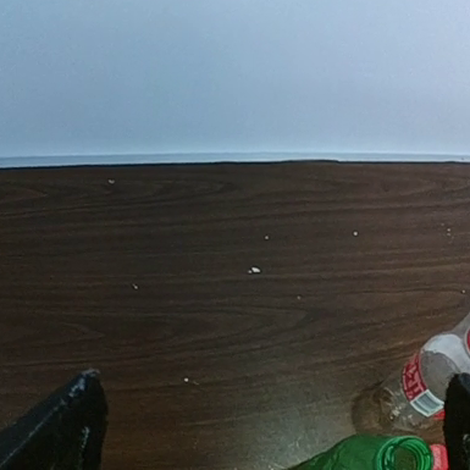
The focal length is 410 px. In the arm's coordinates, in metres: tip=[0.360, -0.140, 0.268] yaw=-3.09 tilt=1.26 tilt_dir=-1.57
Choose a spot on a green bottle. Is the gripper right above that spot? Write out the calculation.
Green bottle: at (361, 452)
Spot straight below the gripper: below the image
Offset right in the image ~ 0.071 m
Offset up in the image ~ 0.012 m
Image right, in the arm's axes = (cos(yaw), sin(yaw)) = (cos(-3.09), sin(-3.09)) = (-0.999, -0.052)
Image up, in the arm's axes = (-sin(yaw), cos(yaw)) = (0.052, -0.999)
Move = offset right * image right + offset up * image up = 0.071 * (-0.999, -0.052) + 0.012 * (0.052, -0.999) = (-0.070, -0.016) m
Target = tip + move = (0.360, -0.140) + (-0.070, -0.016) = (0.290, -0.156) m
Distance to move = sqrt((-0.070)**2 + (-0.016)**2) = 0.072 m
Lined up (within 0.02 m)? 0.072 >= 0.02, so no
